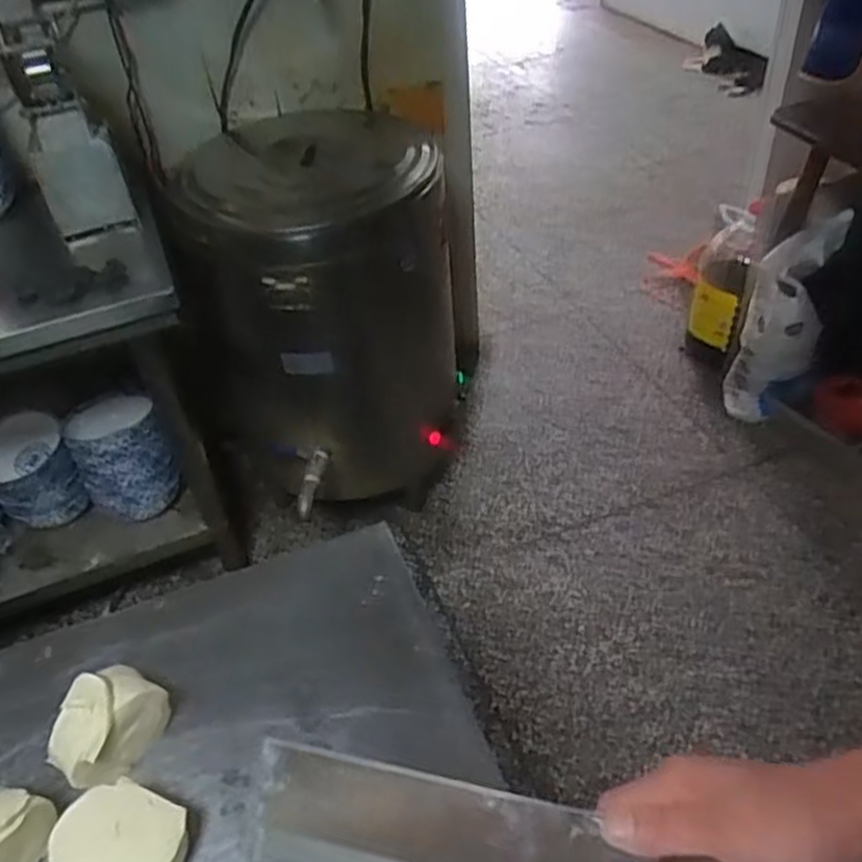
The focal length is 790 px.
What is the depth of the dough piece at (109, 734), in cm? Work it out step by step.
Edge pixels: (141, 674), (69, 784)
Actual size ≈ 11.3 cm
Apparent size = sqrt((141 - 69)^2 + (784 - 674)^2) = 131 px
Distance from the camera = focal length * actual size / apparent size = 790 * 11.3 / 131 = 68.1 cm
